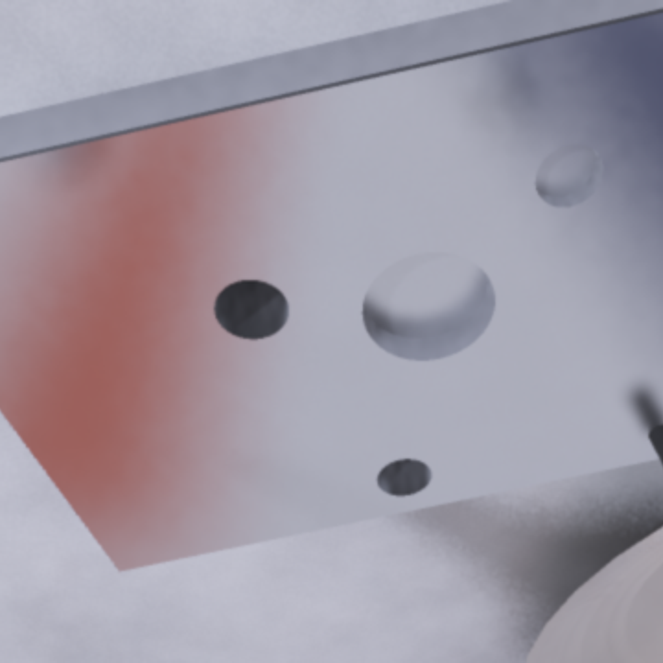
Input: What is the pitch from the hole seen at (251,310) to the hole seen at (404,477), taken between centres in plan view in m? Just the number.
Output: 0.06
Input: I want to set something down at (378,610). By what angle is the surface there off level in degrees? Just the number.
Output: 0
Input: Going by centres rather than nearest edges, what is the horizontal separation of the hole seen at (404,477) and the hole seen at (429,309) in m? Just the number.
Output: 0.05
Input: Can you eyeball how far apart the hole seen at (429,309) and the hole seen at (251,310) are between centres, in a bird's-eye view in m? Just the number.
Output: 0.03
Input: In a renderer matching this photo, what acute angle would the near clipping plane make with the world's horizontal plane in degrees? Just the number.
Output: 38
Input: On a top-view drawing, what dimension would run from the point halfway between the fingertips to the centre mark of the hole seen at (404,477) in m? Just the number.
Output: 0.06
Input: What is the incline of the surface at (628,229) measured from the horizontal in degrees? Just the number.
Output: 0
